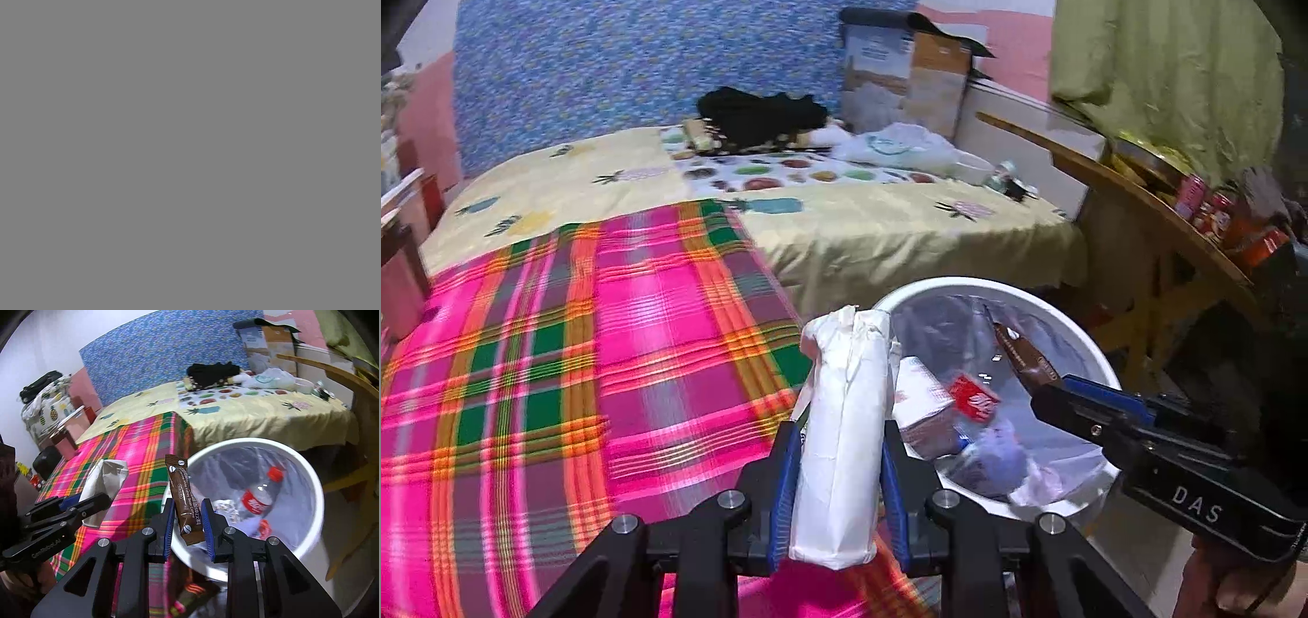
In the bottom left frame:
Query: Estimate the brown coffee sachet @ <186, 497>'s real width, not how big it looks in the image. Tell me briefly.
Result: roughly 0.017 m
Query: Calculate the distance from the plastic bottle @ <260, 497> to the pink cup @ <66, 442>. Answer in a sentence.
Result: It comes to 0.661 m.
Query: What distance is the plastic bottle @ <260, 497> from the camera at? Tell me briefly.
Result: About 0.244 m.
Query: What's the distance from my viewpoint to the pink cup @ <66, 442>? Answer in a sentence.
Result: It's 0.434 m away.
